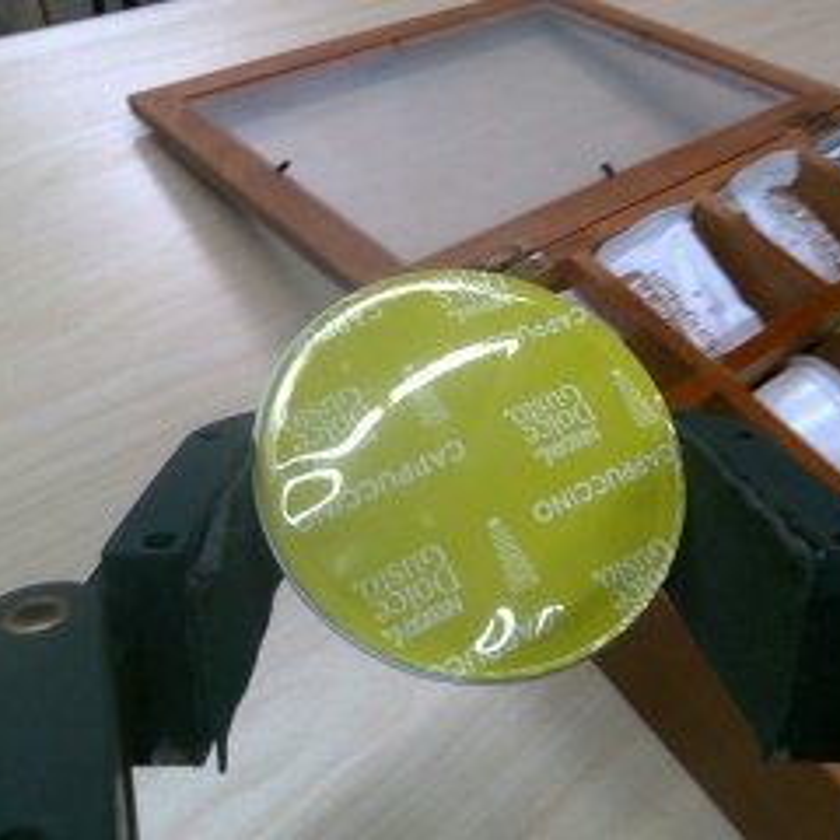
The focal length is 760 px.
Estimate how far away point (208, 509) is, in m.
0.078
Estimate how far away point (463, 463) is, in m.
0.090
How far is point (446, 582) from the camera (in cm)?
8.6
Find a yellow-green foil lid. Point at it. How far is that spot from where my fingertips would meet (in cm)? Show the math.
Where the fingertips would meet: at (460, 470), depth ≈ 11.4 cm
Yellow-green foil lid: at (470, 470), depth ≈ 9.0 cm
Ahead = object depth - fingertip depth = 9.0 - 11.4 = -2.4 cm
Right of the fingertips ≈ -0.1 cm
Down from the fingertips ≈ -0.2 cm
Distance = √(ahead² + right² + down²) = √((-2.4)² + (-0.1)² + (-0.2)²) = 2.4 cm
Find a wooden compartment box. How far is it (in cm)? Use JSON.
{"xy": [418, 159], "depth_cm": 34.4}
